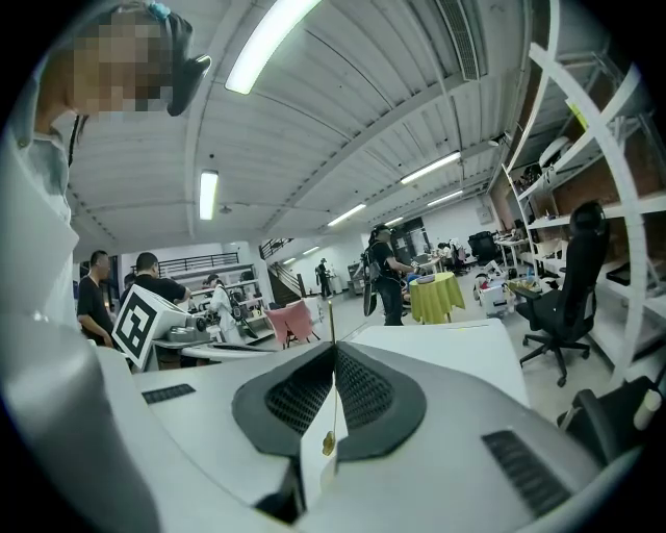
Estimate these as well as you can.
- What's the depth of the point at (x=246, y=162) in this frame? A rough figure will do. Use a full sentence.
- The point at (x=246, y=162) sits 72 in from the camera.
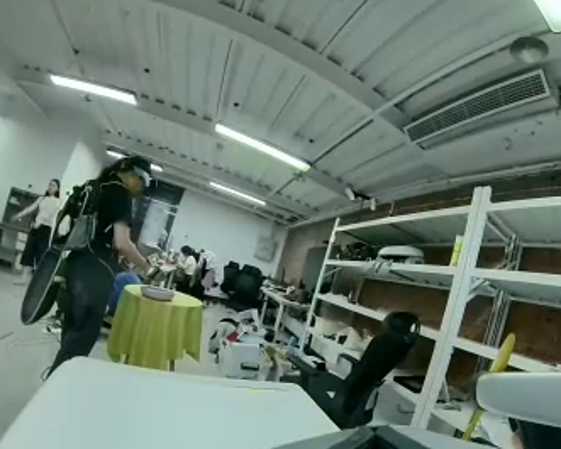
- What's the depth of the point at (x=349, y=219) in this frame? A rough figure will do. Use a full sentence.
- The point at (x=349, y=219) sits 174 in from the camera.
